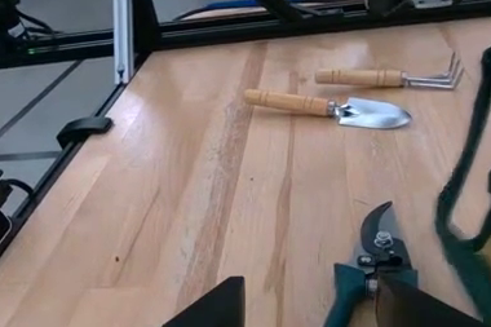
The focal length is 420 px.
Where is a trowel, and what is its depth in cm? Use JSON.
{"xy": [367, 114], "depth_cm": 41.6}
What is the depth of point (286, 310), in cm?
26.3
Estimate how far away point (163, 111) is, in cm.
49.0
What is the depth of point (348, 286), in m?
0.257
